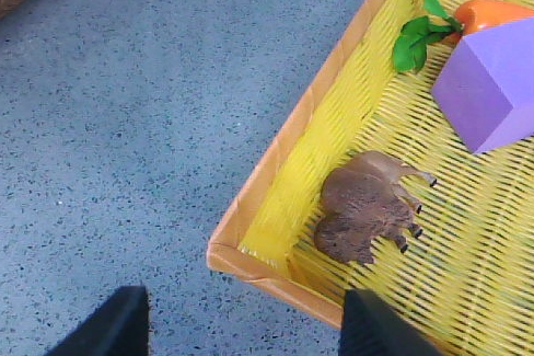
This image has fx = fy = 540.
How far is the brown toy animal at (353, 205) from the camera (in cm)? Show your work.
Real size ≈ 5.6 cm
Opposite edges: (321, 196), (415, 222)
Size in pixels = √((415 - 321)² + (222 - 196)²) = 98 px
Distance from the camera = focal length · real size / size in pixels = 540 · 5.6 / 98 = 30.9 cm
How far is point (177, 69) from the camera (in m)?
0.403
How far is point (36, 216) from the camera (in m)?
0.337
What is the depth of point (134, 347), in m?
0.102
